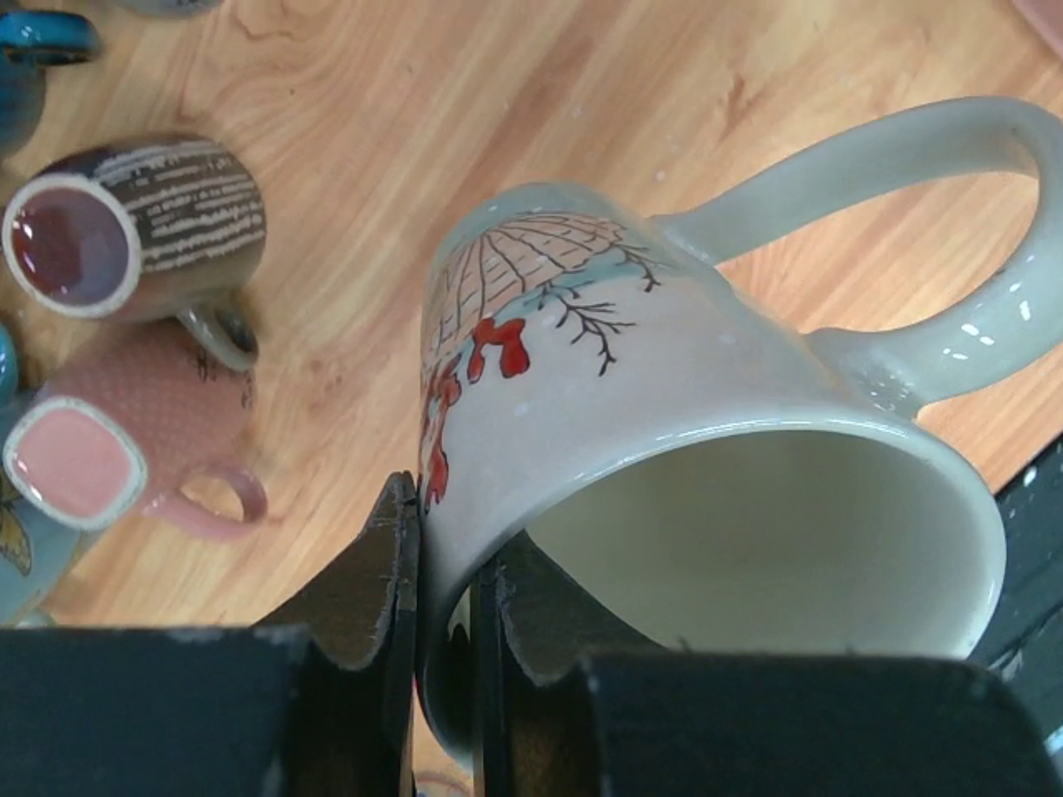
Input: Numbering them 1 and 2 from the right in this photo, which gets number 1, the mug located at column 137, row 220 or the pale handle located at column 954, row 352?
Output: the pale handle
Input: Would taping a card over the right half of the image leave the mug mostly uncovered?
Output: yes
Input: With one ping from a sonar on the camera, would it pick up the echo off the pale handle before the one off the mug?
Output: yes
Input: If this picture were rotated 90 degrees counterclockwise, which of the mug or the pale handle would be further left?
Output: the mug
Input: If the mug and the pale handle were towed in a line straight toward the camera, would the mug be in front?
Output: no
